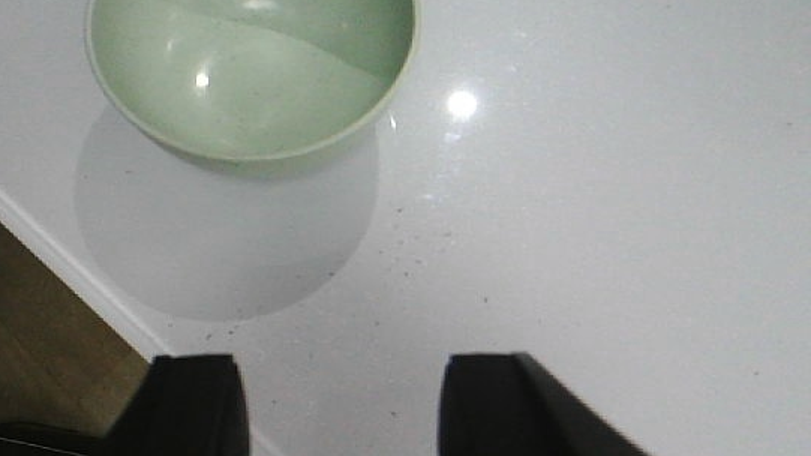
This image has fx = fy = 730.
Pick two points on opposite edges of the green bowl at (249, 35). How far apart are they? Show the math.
Physical size ≈ 12.8 cm
Opposite edges: (87, 24), (414, 24)
Apparent size = 414 - 87 = 327 px
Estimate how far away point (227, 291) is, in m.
0.310
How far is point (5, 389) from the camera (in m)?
1.001
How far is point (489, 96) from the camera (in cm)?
34.7
